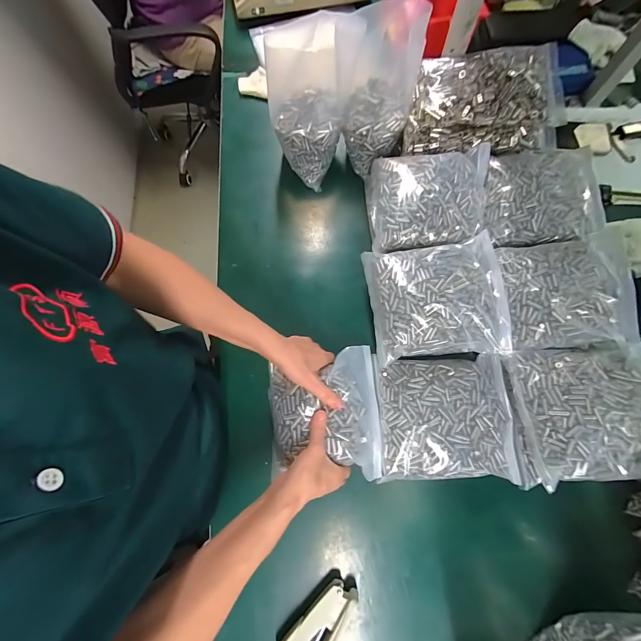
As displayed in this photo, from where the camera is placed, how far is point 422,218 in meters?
0.482

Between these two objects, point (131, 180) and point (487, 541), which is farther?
point (131, 180)

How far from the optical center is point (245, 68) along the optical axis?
70.7 centimetres

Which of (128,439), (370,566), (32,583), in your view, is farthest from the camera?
(370,566)

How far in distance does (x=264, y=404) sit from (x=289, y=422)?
0.084m

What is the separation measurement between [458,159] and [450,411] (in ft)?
1.309

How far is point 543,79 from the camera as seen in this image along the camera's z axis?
48.4 cm

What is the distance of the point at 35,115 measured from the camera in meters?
1.266

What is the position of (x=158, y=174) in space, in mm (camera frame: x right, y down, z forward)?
(-780, -706, 1481)

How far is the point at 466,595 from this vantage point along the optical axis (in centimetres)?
43.0

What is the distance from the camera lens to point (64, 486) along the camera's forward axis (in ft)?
0.489

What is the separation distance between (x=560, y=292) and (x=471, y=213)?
0.170 m

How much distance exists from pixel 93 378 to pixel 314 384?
10.63 inches

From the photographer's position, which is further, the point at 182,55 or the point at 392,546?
the point at 182,55

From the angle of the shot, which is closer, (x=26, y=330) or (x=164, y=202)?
(x=26, y=330)

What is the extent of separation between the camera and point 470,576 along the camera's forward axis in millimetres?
438

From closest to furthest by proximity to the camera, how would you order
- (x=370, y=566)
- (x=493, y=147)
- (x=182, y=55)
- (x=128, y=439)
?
(x=128, y=439)
(x=370, y=566)
(x=493, y=147)
(x=182, y=55)

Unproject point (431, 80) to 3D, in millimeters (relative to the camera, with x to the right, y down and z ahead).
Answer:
(182, -393, 504)

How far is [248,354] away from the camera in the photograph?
0.511 metres

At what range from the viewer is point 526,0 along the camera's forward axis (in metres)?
0.696

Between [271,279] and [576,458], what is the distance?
50.4cm

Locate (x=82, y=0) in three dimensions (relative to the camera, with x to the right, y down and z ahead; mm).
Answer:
(-682, -918, 880)

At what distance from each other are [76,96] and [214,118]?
527 mm
